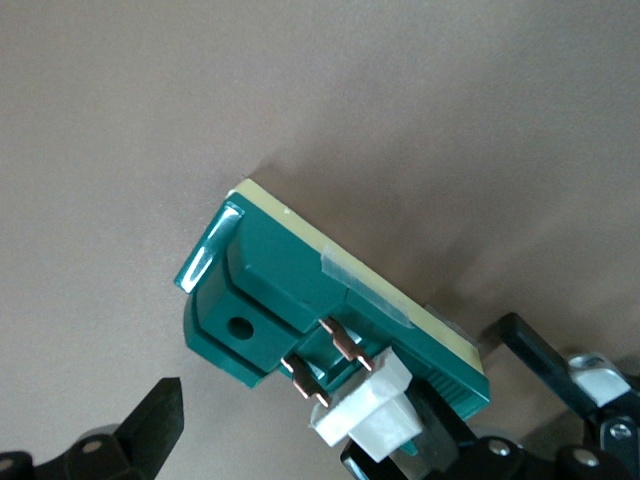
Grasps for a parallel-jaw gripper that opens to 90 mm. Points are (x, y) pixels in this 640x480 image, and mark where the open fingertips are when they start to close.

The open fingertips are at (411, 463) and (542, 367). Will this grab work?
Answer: No

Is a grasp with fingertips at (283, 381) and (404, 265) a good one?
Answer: Yes

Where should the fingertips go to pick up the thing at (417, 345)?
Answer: [[266, 392], [397, 232]]

